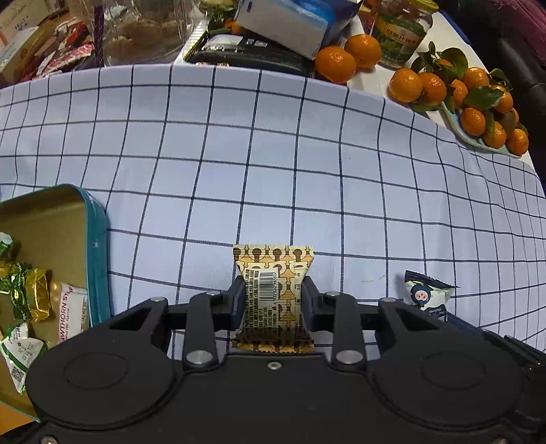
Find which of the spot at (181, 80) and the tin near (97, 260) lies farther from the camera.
The spot at (181, 80) sits farther back.
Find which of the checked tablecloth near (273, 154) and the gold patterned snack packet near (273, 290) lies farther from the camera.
The checked tablecloth sits farther back.
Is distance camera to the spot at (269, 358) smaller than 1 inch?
no
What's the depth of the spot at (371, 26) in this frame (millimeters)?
Roughly 287 millimeters.
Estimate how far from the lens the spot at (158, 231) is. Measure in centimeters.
Its depth is about 19 centimeters.
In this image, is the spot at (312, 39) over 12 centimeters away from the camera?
yes
